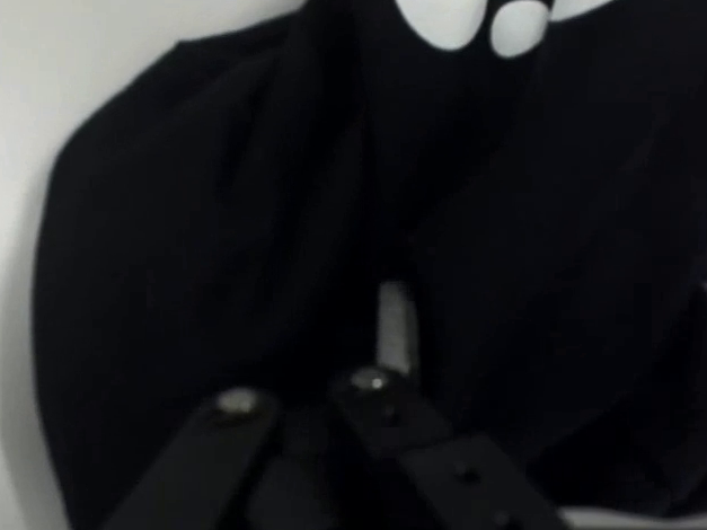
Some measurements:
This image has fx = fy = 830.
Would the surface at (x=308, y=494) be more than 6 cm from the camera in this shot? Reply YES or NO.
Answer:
YES
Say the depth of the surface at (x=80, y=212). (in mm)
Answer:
163 mm
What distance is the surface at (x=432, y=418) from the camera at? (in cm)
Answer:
11.6 cm
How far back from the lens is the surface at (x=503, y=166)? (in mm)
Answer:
153 mm
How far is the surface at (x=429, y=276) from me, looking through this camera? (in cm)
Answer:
15.6 cm
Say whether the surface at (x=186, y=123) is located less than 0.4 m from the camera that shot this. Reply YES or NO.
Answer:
YES
